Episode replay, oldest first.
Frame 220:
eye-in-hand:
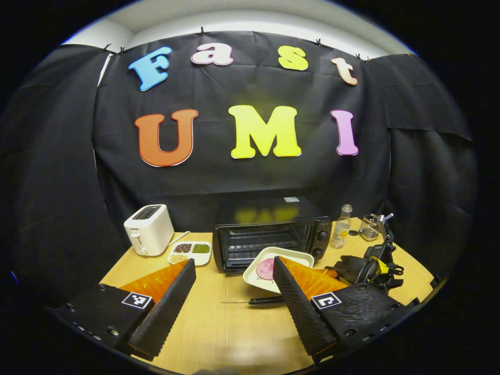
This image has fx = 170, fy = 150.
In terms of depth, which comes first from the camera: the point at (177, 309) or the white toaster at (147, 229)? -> point at (177, 309)
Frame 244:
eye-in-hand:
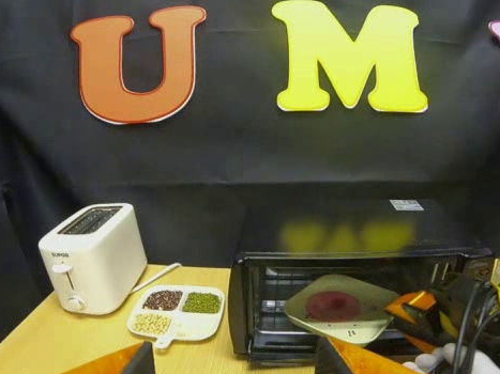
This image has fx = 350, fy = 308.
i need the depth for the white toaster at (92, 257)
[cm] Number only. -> 47.3
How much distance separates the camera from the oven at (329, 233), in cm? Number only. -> 42.8
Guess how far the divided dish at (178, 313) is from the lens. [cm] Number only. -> 51.2
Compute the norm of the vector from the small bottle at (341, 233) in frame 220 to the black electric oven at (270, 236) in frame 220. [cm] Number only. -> 26.4
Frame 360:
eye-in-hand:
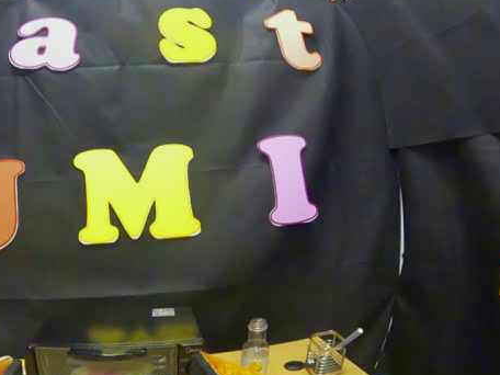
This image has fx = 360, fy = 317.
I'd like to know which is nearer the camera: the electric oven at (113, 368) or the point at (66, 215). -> electric oven at (113, 368)
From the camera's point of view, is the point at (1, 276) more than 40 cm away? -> yes
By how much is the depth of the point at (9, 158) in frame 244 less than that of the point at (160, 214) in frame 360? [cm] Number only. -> 26.4
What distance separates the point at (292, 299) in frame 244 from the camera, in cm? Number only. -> 48.1
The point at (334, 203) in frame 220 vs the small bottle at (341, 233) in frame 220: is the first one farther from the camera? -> yes
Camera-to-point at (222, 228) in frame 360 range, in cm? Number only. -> 99.2
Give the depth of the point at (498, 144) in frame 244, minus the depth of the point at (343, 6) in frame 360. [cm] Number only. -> -56.3
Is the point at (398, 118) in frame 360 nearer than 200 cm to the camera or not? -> yes
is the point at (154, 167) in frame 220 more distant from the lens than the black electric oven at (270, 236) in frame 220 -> yes
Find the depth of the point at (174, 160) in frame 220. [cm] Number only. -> 69.1
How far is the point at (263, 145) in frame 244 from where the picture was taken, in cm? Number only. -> 71.6
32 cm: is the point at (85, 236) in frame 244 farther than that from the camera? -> yes
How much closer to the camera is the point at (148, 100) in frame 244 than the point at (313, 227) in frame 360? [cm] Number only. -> 39.5
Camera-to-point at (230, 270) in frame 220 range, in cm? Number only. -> 43.8
